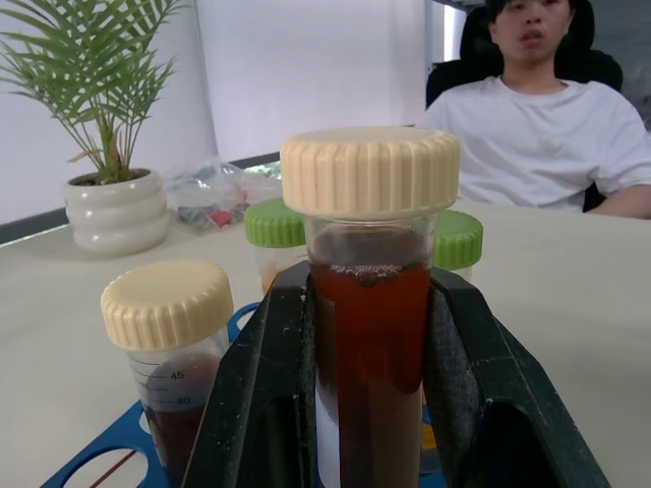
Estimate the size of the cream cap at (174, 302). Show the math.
Real size ≈ 3.3 cm
Edges: (105, 320), (230, 289)
Size in the image = √((230 − 105)² + (320 − 289)²) = 129 px
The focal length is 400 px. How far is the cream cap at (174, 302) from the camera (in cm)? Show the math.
Depth = focal length × real size ÷ size in the image = 400 × 3.3 ÷ 129 = 10.2 cm
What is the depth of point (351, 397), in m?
0.080
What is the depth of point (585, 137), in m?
0.842
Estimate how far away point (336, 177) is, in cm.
6.4
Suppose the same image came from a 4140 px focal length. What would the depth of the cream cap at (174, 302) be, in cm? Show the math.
Depth = focal length × real size ÷ size in the image = 4140 × 3.3 ÷ 129 = 105.9 cm
